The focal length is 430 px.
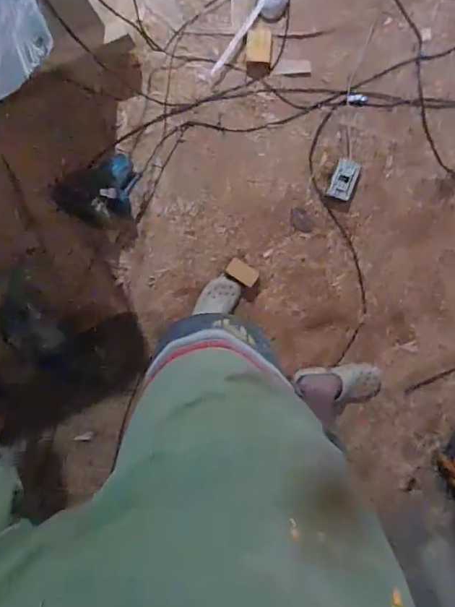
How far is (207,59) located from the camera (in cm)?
122.3

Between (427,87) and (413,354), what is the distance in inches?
32.51

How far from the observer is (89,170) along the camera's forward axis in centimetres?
129.6

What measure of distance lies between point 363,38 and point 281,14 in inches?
10.18

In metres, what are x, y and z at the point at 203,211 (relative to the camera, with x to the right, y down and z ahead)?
(-0.077, -0.305, 1.334)

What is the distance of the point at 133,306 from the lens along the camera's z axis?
4.440 ft

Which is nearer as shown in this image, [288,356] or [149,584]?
[149,584]

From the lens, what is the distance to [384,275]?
134.4 centimetres

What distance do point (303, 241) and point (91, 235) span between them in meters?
0.676

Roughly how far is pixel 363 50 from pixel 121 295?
41.59 inches

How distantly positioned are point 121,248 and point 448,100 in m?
1.109

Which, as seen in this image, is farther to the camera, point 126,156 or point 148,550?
point 126,156

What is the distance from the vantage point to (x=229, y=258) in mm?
1343

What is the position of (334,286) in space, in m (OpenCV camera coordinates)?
(0.341, -0.066, 1.350)

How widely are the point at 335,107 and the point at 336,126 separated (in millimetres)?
56

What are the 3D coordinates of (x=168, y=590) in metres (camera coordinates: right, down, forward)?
(-0.027, 0.131, 0.217)

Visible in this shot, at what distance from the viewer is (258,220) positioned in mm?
1323

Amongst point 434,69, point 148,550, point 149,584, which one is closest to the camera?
point 149,584

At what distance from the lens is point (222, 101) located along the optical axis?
1259 mm

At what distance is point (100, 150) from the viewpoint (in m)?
1.281

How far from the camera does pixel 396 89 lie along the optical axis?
1.231 metres

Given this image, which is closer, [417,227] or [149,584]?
[149,584]

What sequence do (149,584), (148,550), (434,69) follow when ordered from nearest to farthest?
(149,584) < (148,550) < (434,69)
